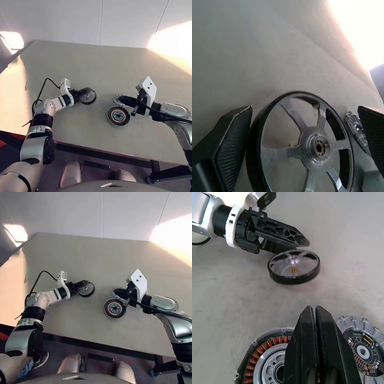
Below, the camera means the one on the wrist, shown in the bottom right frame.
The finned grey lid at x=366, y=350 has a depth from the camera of 16.7cm.
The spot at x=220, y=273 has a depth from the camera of 28.7cm.
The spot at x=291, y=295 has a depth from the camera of 24.0cm.
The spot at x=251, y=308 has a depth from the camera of 23.4cm.
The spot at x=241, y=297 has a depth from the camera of 24.9cm.
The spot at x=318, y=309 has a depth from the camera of 8.8cm.
